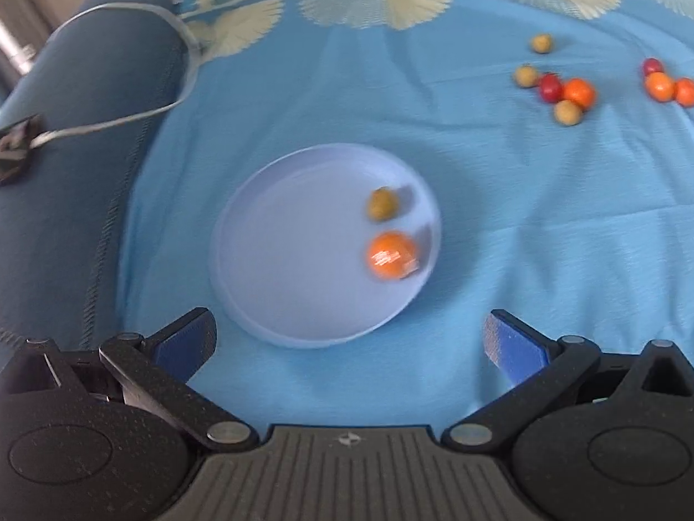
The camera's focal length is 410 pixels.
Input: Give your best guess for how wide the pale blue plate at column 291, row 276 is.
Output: Best guess: 20.0 cm.
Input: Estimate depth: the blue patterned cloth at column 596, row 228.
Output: The camera is 32.1 cm from the blue patterned cloth at column 596, row 228.
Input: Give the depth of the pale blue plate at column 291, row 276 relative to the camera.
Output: The camera is 34.8 cm from the pale blue plate at column 291, row 276.
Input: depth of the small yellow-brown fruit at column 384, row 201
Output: It's 35.6 cm away.
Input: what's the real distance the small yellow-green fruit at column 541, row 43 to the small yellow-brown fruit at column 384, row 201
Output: Roughly 29.6 cm in a straight line.
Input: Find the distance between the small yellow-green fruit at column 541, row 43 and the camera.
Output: Looks like 44.0 cm.
